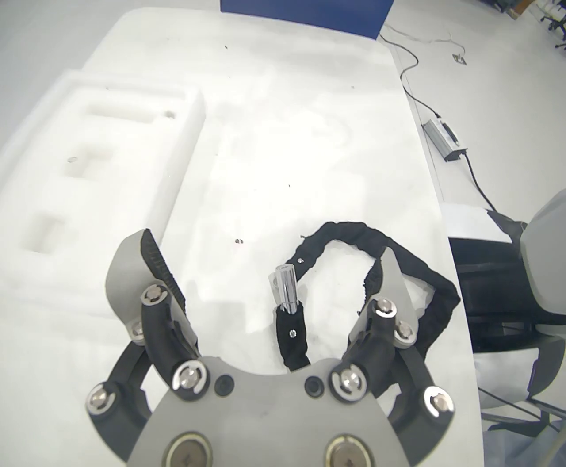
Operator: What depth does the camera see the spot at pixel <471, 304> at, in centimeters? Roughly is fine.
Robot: Measured from the camera, the spot at pixel <471, 304> is 59 cm away.
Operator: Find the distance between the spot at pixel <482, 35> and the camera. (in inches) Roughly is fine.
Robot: Looking through the camera, the spot at pixel <482, 35> is about 80 in away.
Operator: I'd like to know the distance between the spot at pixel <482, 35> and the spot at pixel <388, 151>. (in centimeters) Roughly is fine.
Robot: Between the spot at pixel <482, 35> and the spot at pixel <388, 151>, the distance is 352 cm.
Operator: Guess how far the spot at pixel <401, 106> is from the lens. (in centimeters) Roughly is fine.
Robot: The distance from the camera to the spot at pixel <401, 106> is 39 cm.
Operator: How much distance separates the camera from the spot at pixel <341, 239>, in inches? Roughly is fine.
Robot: Seen from the camera, the spot at pixel <341, 239> lies at a depth of 10 in.
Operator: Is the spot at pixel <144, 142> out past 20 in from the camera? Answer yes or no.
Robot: No.
